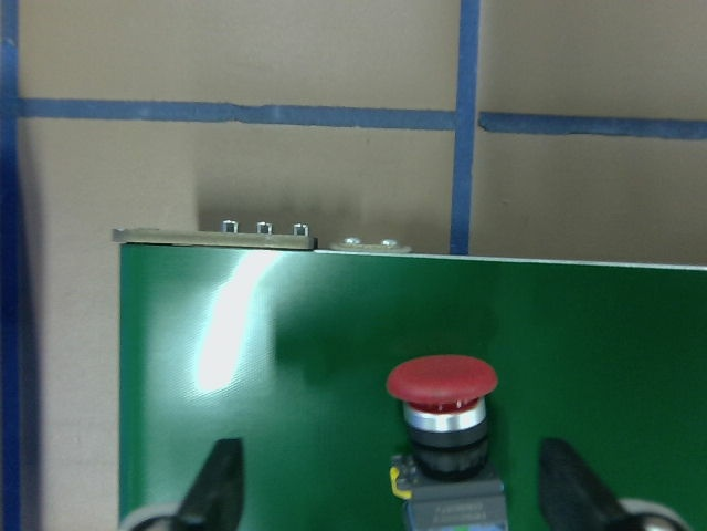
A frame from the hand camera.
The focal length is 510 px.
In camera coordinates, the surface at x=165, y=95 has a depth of 267 millimetres.
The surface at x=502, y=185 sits 268 millimetres from the camera.
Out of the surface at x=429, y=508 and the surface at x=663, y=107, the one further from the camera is the surface at x=663, y=107.
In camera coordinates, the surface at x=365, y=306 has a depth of 204 millimetres.
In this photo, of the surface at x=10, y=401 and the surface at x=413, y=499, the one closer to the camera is the surface at x=413, y=499.
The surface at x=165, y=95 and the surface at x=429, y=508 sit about 233 millimetres from each other.
